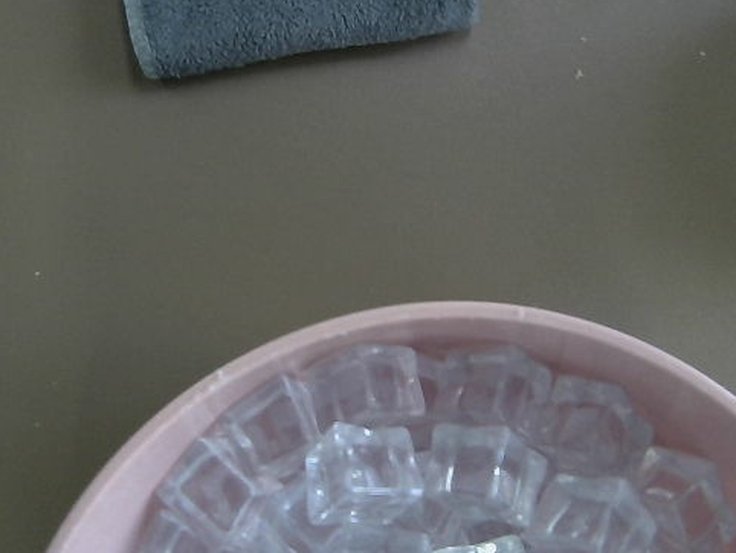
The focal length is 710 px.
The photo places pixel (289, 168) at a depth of twenty-six centimetres.
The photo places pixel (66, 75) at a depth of twenty-six centimetres.
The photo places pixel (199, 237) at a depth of twenty-six centimetres.
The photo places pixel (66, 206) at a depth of twenty-six centimetres.
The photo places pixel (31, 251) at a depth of twenty-five centimetres.
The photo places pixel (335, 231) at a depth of twenty-six centimetres.
